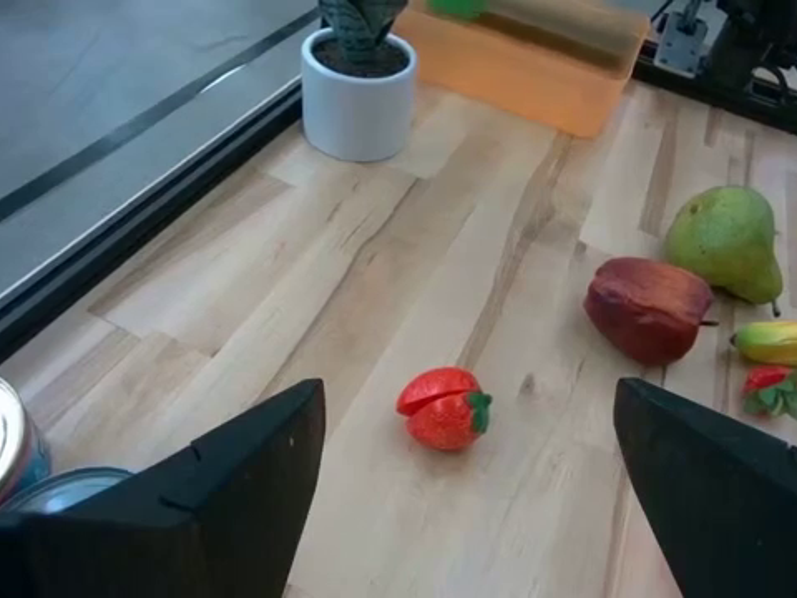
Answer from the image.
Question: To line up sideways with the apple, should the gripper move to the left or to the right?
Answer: right

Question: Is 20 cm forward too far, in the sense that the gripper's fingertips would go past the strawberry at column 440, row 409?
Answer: Yes.

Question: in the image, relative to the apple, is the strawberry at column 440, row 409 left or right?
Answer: left

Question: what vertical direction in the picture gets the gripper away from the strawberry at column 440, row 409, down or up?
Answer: up

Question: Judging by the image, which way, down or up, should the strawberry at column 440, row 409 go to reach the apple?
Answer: up

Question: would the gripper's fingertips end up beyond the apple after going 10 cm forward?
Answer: No.

